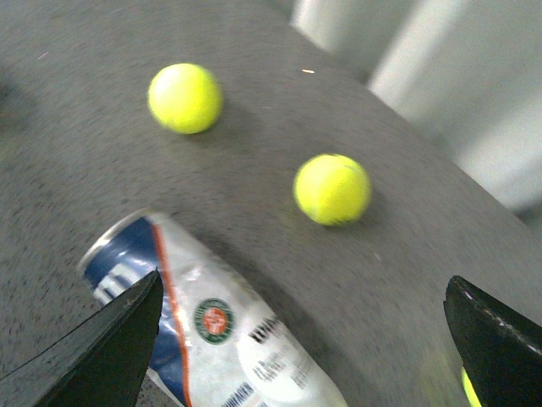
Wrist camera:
Q: Measure the can at (212, 331) to point (104, 207), straight line. Give it in centimetres.
A: 16.8
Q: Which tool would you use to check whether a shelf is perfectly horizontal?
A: I would use a spirit level.
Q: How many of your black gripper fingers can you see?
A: I can see two of my black gripper fingers.
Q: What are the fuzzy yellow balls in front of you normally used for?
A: Playing tennis
Q: Of point (492, 266) and the can at (212, 331), which one is farther from the camera?
A: point (492, 266)
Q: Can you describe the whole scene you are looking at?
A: I see a cylindrical can with white, blue and orange-red markings lying on its side on a dark grey surface. Bright yellow balls are scattered around it, one of them partly cut off at the right edge. A pale, blurry backdrop fills the upper right corner.
